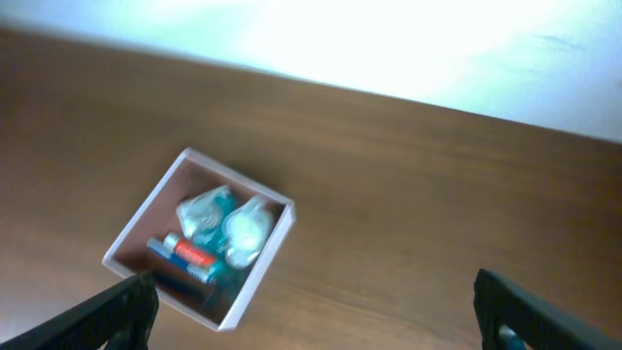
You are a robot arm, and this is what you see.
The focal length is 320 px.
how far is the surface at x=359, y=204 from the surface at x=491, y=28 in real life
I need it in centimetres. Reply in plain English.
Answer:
Straight line: 33.9 cm.
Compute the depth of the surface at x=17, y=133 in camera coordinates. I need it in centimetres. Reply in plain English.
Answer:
It's 62.5 cm away.
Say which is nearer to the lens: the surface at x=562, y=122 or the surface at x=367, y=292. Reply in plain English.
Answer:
The surface at x=367, y=292 is closer to the camera.
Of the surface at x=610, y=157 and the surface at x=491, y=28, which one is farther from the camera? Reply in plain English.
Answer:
Farther: the surface at x=610, y=157
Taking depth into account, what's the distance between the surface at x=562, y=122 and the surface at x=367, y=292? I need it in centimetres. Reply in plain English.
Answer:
Roughly 49.7 cm.
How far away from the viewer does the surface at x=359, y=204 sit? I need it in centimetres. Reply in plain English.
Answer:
Close to 55.5 cm.
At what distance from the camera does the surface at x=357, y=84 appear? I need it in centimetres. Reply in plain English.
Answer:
I'd say 64.8 cm.
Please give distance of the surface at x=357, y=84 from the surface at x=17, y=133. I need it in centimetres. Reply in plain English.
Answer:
Around 69.0 cm.
